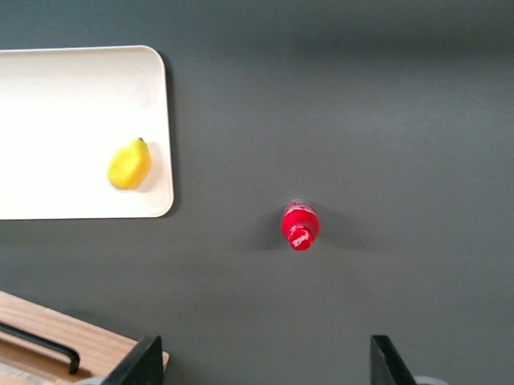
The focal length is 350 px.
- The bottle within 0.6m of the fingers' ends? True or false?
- true
